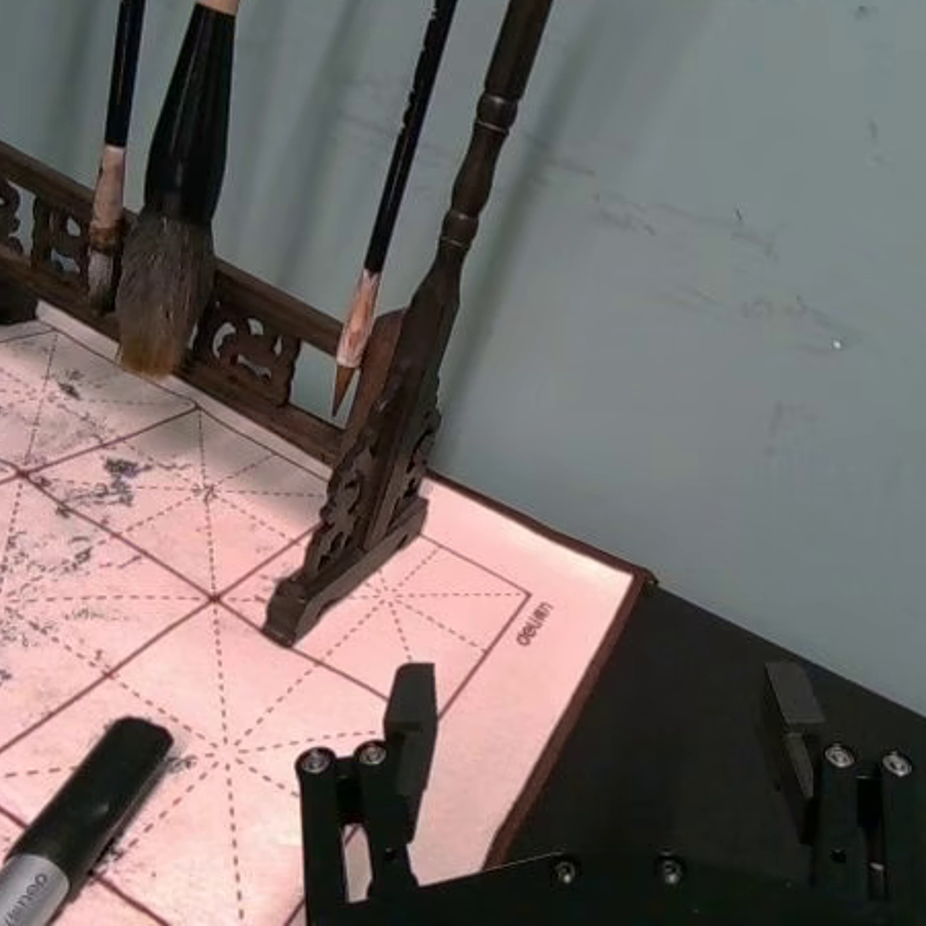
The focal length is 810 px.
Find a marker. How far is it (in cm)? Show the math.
Pixel: (85, 814)
Opposite edges: (41, 812), (101, 855)
Size in pixels = sqrt((101 - 41)**2 + (855 - 812)**2) = 74 px
True size ~ 1.9 cm
Distance from the camera = focal length * true size / size in pixels = 810 * 1.9 / 74 = 20.8 cm
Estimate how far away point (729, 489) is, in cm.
41.0
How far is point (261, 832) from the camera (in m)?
0.241
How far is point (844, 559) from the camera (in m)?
0.404
